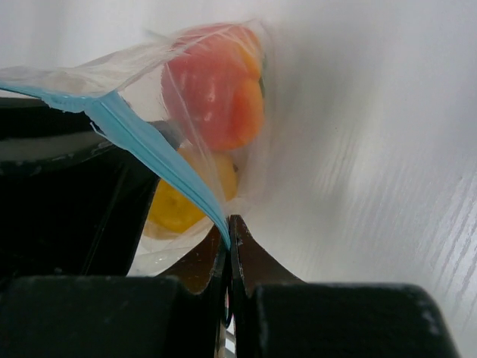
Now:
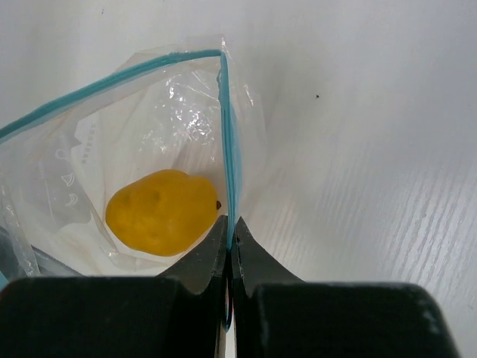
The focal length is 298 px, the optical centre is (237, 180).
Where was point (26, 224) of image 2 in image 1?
hidden
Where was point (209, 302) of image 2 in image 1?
on the gripper
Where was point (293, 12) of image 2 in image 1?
out of view
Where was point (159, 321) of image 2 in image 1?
on the gripper
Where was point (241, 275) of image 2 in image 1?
on the gripper
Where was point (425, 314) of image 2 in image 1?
on the gripper
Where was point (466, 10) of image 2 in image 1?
out of view
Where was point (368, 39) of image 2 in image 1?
out of view
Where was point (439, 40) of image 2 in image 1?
out of view
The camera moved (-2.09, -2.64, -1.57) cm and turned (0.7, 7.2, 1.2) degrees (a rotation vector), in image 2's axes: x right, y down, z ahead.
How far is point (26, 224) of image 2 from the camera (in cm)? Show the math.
Match in image 1: hidden, so can't triangulate
Depth by eye ≈ 33.3 cm
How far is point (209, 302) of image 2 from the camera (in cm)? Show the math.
Match in image 1: it moves with the camera, so can't triangulate
Depth by eye ≈ 4.2 cm
